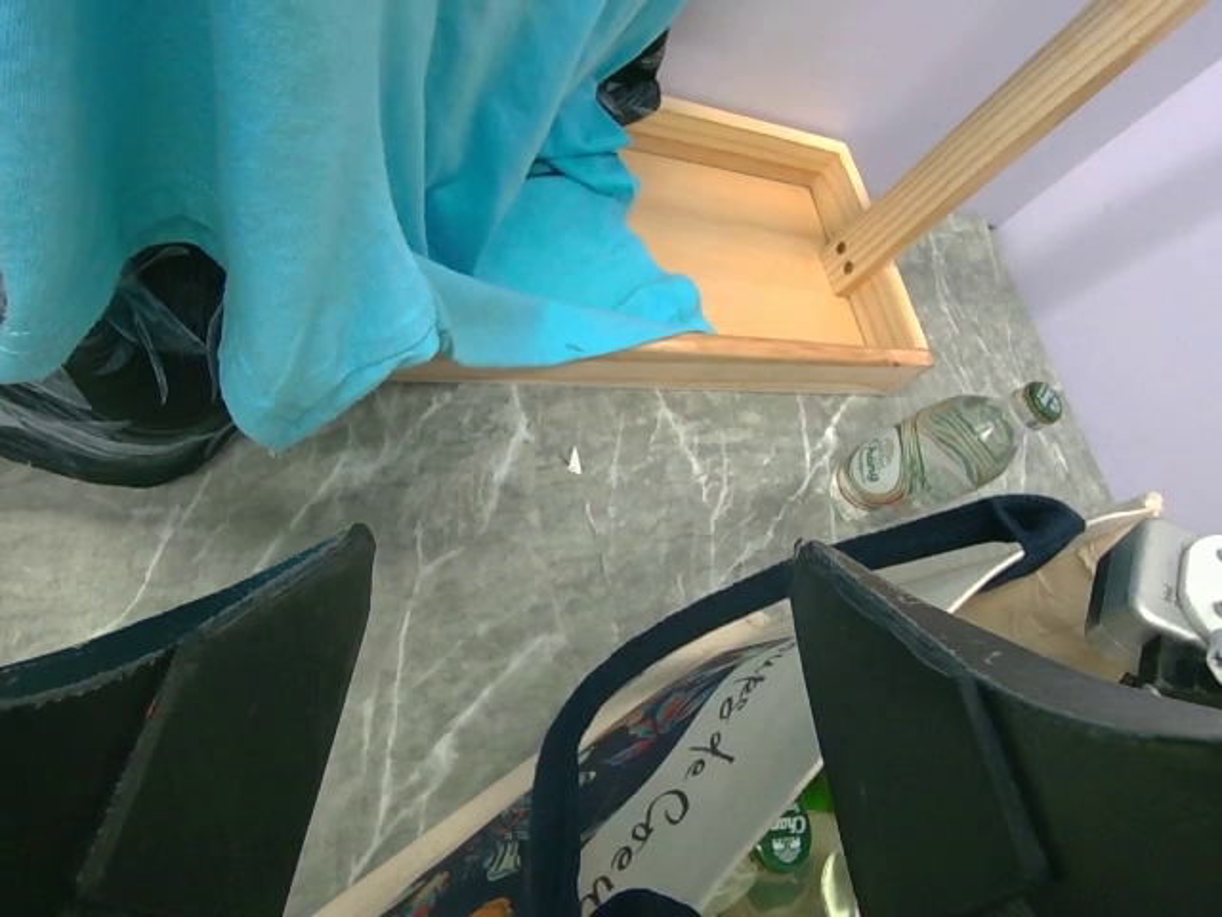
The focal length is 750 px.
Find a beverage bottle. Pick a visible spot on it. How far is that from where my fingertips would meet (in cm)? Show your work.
Where the fingertips would meet: at (578, 552), depth: about 14.9 cm
Beverage bottle: at (961, 440), depth: about 47.9 cm
Forward = object depth - fingertip depth = 47.9 - 14.9 = 33.0 cm
Right of the fingertips: about 23.3 cm
Down from the fingertips: about -3.2 cm
Total distance = sqrt(forward^2 + right^2 + down^2) = sqrt(33.0^2 + 23.3^2 + (-3.2)^2) = 40.5 cm
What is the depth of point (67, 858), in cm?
6.9
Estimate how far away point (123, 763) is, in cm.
7.5
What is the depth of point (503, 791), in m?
0.376
